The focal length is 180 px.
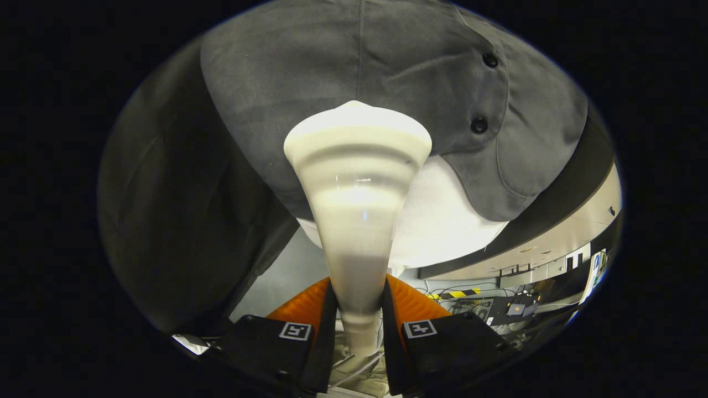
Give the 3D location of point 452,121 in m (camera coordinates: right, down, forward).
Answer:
(0.072, -0.071, 0.109)

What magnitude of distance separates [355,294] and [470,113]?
0.17m

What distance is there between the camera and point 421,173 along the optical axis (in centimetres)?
15.9

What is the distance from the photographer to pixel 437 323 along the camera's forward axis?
6.0 centimetres

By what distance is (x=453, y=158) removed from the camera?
139mm

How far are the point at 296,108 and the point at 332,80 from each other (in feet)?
0.12

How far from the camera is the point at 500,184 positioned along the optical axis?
0.15 meters

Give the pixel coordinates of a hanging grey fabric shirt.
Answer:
(343,61)

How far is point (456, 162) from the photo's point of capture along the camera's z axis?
142 mm

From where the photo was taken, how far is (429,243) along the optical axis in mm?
231

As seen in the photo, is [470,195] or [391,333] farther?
[470,195]

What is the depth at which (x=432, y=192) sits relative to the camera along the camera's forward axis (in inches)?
6.83

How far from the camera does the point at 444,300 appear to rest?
88.3 centimetres

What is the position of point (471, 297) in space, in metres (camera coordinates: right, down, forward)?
(0.802, 0.782, 0.885)

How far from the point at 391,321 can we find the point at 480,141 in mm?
165

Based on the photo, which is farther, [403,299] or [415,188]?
[415,188]

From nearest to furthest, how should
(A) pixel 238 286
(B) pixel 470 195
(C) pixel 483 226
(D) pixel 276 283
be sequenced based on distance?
(B) pixel 470 195, (C) pixel 483 226, (A) pixel 238 286, (D) pixel 276 283

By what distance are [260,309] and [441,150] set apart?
114.7cm
